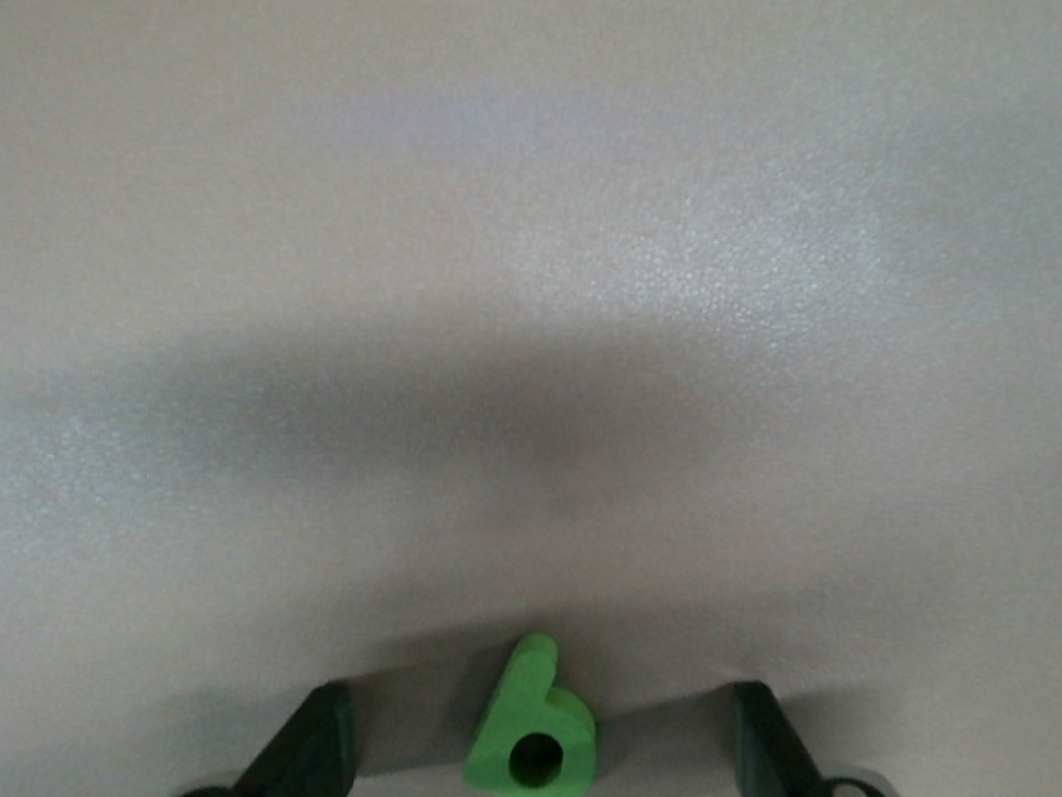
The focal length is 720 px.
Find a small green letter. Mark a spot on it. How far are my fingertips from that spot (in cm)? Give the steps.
Where the fingertips would meet: at (546, 700), depth ≈ 16.4 cm
Small green letter: at (534, 751), depth ≈ 14.5 cm
Forward = object depth - fingertip depth = 14.5 - 16.4 = -1.9 cm
Right of the fingertips ≈ -0.1 cm
Down from the fingertips ≈ 0.4 cm
Total distance = sqrt(forward^2 + right^2 + down^2) = sqrt((-1.9)^2 + (-0.1)^2 + 0.4^2) = 1.9 cm
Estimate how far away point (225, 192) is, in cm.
13.2
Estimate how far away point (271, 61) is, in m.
0.129
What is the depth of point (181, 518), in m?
0.139
